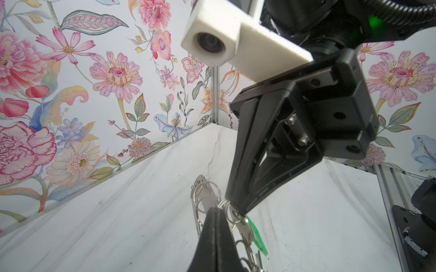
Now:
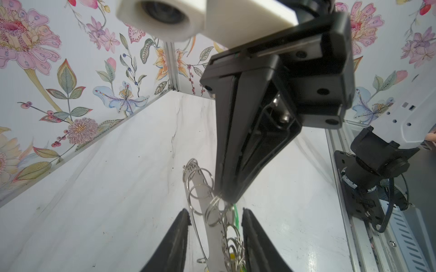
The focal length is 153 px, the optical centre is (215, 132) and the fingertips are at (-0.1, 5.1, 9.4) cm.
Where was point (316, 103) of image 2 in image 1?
[335, 130]
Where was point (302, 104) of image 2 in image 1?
[321, 131]
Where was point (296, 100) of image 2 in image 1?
[315, 126]
